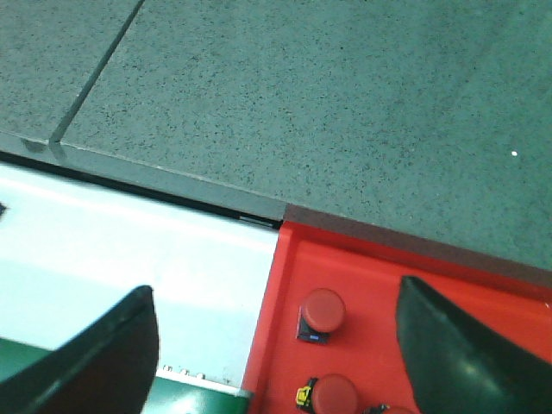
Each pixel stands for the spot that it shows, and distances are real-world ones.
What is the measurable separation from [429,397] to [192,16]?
496 millimetres

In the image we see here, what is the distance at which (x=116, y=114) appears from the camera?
0.426 m

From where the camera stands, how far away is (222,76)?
18.26 inches

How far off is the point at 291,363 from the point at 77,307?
220mm

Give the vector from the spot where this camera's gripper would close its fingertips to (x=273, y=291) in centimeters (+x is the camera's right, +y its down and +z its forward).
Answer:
(-0.2, 6.1, 30.5)

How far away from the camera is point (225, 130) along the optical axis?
0.430m

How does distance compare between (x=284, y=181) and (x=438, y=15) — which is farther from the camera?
(x=438, y=15)

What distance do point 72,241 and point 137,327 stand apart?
0.403m

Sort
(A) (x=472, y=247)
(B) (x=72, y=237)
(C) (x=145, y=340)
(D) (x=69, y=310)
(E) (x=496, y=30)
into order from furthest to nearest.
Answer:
(E) (x=496, y=30) > (B) (x=72, y=237) > (D) (x=69, y=310) > (A) (x=472, y=247) > (C) (x=145, y=340)

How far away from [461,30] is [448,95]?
0.115m

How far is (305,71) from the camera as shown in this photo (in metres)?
0.480

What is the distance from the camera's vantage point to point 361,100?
46.7 centimetres

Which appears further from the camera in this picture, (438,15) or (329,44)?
(438,15)

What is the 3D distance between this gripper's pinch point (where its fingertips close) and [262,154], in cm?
31.3

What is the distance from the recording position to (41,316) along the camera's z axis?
1.373 feet

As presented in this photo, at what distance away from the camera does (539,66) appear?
0.523 metres

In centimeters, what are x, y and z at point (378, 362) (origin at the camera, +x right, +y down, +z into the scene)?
(10.4, 16.5, 42.6)

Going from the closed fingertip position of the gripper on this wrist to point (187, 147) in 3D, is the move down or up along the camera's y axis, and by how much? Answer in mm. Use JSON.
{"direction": "up", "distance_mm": 81}

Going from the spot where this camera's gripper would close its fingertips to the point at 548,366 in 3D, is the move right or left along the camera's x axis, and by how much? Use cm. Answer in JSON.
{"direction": "right", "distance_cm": 4.4}

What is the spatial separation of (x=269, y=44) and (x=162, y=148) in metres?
0.185

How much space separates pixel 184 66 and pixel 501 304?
43.3cm

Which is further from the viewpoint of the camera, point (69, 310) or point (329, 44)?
point (329, 44)

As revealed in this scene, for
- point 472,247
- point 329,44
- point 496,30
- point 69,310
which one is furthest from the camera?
point 496,30

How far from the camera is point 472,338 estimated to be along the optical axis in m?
0.082

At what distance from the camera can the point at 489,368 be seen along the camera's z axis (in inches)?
2.85

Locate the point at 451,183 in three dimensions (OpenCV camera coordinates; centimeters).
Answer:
(17.8, -1.4, 42.7)

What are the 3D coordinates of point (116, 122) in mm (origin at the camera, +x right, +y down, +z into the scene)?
(-155, -74, 421)
